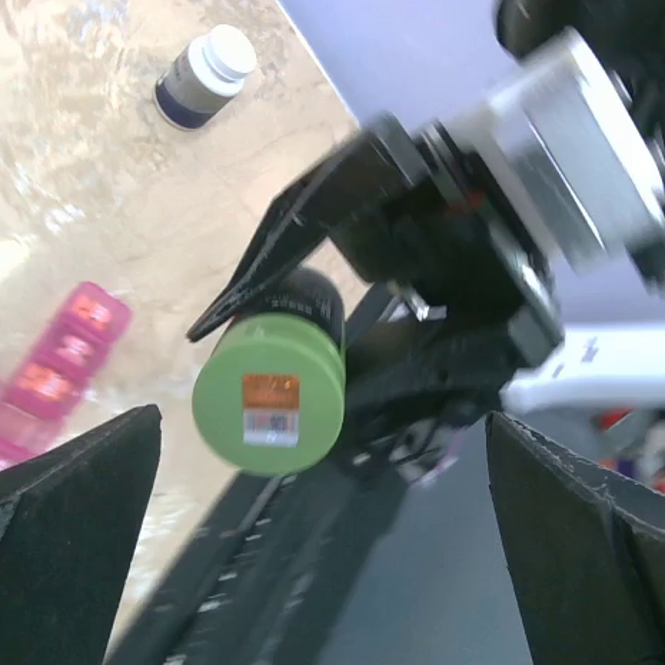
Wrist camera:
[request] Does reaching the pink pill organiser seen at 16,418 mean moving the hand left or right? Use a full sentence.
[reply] To line up with the pink pill organiser seen at 16,418, the gripper must shift left.
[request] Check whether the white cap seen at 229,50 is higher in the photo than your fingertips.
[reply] Yes.
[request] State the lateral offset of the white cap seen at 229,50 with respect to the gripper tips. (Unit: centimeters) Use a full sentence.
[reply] The side-to-side move that centers the gripper on the white cap seen at 229,50 is 8.1 cm left.
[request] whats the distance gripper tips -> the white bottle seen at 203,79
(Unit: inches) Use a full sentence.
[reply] Distance from the claw tips to the white bottle seen at 203,79 is estimated at 14.4 in.
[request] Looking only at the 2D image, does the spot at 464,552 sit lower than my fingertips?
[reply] Yes.
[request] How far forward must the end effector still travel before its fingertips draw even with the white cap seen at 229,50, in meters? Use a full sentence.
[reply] To be level with the white cap seen at 229,50, the gripper must still advance 0.356 m.
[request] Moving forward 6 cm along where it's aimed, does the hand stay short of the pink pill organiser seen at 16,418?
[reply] yes
